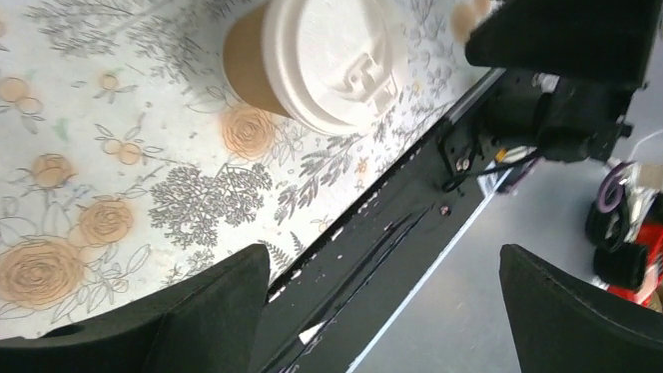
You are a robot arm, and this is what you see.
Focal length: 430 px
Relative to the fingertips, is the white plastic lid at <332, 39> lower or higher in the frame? The white plastic lid at <332, 39> is higher in the frame.
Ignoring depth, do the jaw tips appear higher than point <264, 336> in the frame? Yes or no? Yes.
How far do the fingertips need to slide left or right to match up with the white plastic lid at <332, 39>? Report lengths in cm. Maybe 2.9 cm to the left.
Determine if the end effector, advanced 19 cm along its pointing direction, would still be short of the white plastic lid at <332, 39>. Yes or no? No
